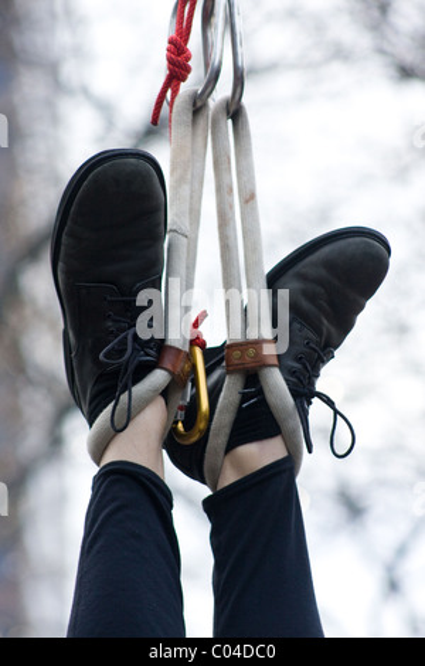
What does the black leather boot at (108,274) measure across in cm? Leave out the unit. 10
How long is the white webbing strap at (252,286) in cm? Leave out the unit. 36
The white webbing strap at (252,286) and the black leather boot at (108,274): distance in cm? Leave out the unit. 13
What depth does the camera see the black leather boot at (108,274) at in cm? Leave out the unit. 144
